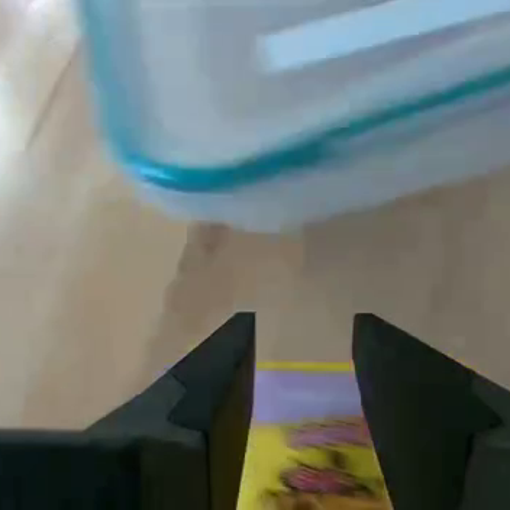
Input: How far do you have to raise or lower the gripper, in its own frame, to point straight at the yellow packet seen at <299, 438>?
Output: down: 2.0in
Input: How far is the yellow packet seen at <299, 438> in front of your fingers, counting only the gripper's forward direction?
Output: approximately 0.9in
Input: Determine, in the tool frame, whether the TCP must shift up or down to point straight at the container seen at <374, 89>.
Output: up
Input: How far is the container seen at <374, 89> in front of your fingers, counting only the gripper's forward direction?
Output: approximately 4.3in
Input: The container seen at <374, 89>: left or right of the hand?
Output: right
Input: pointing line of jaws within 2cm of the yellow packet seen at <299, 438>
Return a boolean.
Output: false
